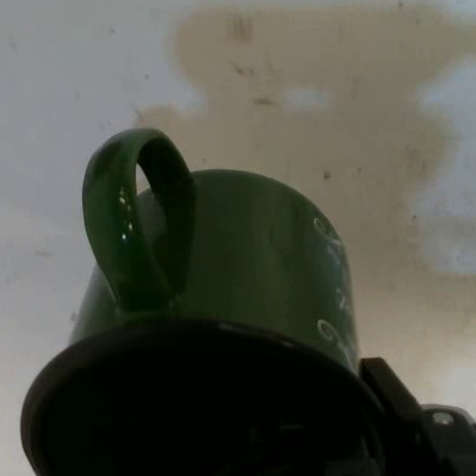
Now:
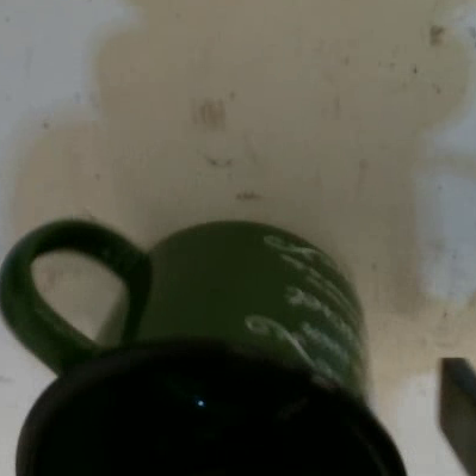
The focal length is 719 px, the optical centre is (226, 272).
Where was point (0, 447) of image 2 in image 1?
[34, 319]
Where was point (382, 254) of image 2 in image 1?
[366, 160]
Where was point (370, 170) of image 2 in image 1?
[361, 85]
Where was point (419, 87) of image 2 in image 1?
[403, 18]
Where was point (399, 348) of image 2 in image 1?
[374, 247]
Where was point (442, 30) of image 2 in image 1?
out of view
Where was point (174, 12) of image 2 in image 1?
out of view
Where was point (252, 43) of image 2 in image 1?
out of view
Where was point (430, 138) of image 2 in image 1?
[409, 62]
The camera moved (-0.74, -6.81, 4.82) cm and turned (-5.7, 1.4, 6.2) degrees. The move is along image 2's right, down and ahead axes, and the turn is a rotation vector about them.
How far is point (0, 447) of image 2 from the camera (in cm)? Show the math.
In image 1: (34, 319)
Lens distortion: small
With the camera's turn undone = (34, 319) rotated by (5.7, -1.4, -6.2) degrees = (18, 269)
Disparity in y = 269 - 447 = -178 px
Pixels from centre = 269 - 272 = -3 px
Depth = (focal length * move down - pixels from centre * move ahead) / disparity = (719 * (-6.81) - (-3) * 4.82) / (-178) = (-4896.39 - (-14.46)) / (-178) = -4881.93 / (-178) = 27.4 cm
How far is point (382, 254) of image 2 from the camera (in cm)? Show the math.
In image 1: (366, 160)
Lens distortion: small
With the camera's turn undone = (366, 160) rotated by (5.7, -1.4, -6.2) degrees = (334, 72)
Disparity in y = 72 - 254 = -182 px
Pixels from centre = 72 - 272 = -200 px
Depth = (focal length * move down - pixels from centre * move ahead) / disparity = (719 * (-6.81) - (-200) * 4.82) / (-182) = (-4896.39 - (-964)) / (-182) = -3932.39 / (-182) = 21.6 cm
